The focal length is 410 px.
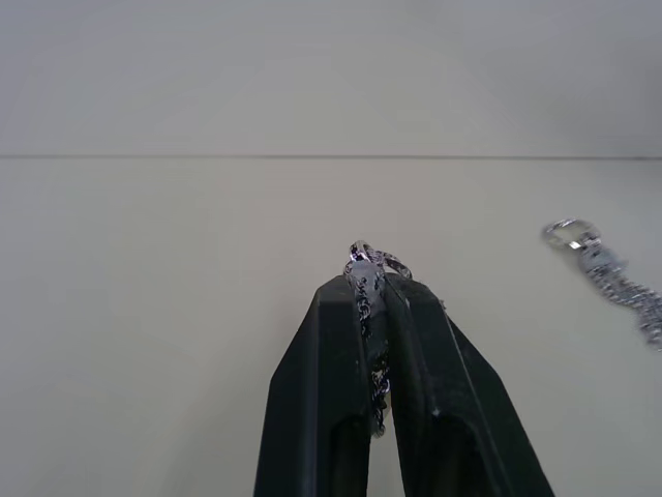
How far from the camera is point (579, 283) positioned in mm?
158

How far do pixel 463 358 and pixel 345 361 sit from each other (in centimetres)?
1.9

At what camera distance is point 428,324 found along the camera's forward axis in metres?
0.070

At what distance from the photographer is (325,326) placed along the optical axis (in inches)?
2.73

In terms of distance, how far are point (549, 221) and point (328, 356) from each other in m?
0.156

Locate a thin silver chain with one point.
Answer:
(363, 271)

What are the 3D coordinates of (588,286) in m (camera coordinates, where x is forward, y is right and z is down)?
(0.157, 0.099, 0.015)

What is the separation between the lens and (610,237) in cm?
17.6

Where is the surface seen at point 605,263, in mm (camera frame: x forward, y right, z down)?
(163, 111, 7)

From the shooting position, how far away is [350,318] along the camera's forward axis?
0.070 metres

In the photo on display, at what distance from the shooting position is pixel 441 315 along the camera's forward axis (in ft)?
0.239

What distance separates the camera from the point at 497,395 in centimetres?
6.2

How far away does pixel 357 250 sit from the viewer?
105 mm
